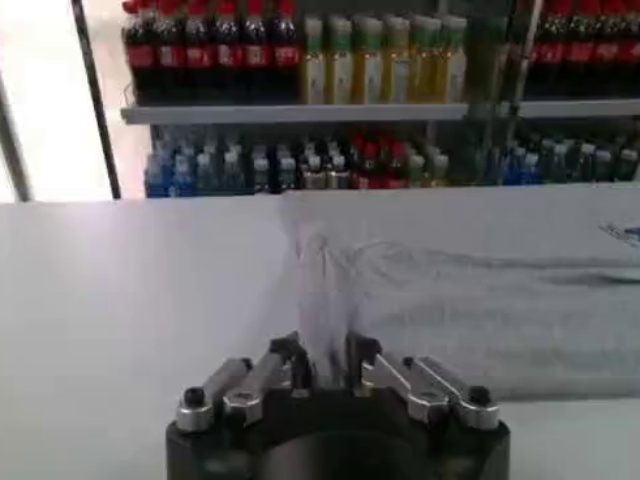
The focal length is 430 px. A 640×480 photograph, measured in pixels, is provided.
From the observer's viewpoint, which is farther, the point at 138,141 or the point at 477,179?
the point at 138,141

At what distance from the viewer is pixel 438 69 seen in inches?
43.47

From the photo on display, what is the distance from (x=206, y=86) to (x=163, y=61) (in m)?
0.11

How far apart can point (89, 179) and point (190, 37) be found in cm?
111.7

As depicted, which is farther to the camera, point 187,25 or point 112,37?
point 112,37

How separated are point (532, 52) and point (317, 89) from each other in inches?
19.50

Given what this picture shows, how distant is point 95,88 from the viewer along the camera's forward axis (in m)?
0.94

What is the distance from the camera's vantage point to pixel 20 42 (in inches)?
59.90

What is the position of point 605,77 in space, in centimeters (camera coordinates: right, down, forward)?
(71.1, -40.5, 111.0)

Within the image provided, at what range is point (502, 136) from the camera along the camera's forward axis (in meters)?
1.10

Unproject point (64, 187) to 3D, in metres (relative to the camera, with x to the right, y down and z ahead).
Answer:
(-1.111, -0.229, 1.805)

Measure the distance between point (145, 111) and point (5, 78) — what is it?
3.280ft

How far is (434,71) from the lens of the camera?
1112 mm

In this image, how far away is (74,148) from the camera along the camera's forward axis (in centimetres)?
173.0

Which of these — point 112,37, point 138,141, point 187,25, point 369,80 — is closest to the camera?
point 187,25

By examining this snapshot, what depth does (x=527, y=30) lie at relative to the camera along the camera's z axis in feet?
3.15

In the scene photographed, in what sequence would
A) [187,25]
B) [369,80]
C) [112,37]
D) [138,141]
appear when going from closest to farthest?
1. [187,25]
2. [369,80]
3. [112,37]
4. [138,141]

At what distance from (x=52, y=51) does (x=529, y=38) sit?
1.59 m

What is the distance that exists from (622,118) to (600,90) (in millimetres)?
200

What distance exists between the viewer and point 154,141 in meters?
1.19

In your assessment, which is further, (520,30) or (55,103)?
(55,103)

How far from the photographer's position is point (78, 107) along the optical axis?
1.66 meters

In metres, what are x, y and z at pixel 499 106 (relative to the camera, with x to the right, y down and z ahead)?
(0.434, -0.323, 1.066)
